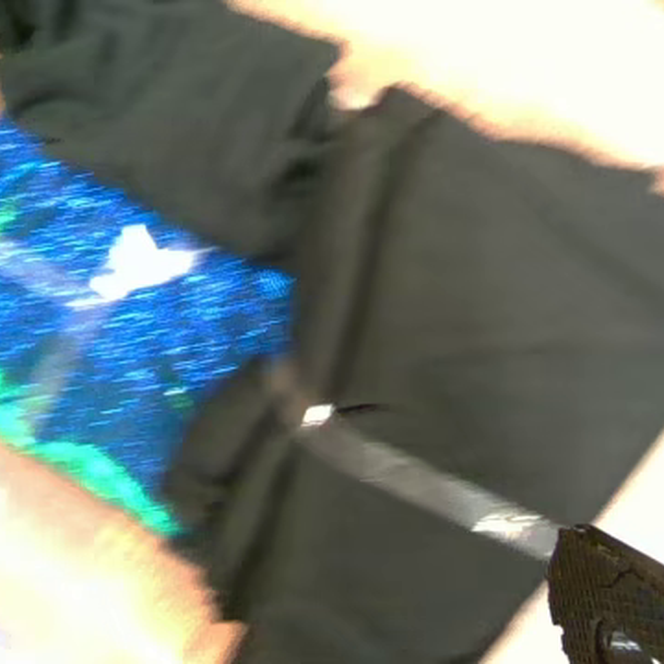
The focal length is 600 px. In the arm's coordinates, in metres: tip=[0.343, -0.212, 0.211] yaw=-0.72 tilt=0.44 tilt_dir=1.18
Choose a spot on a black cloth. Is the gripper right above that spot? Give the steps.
Black cloth: at (526, 297)
Where the gripper would land: (325, 404)
Error right in the picture: about 0.077 m
Error up in the picture: about 0.043 m
Picture right, in the arm's axes = (cos(yaw), sin(yaw)) = (cos(-0.72), sin(-0.72)) = (0.752, -0.659)
Picture up, in the arm's axes = (-sin(yaw), cos(yaw)) = (0.659, 0.752)
Move = error right * picture right + error up * picture up = 0.077 * (0.752, -0.659) + 0.043 * (0.659, 0.752) = (0.086, -0.018) m
New position = tip + move = (0.343, -0.212) + (0.086, -0.018) = (0.429, -0.230) m
Distance to move = sqrt(0.086^2 + (-0.018)^2) = 0.088 m
Lined up (within 0.02 m)? 0.088 >= 0.02, so no
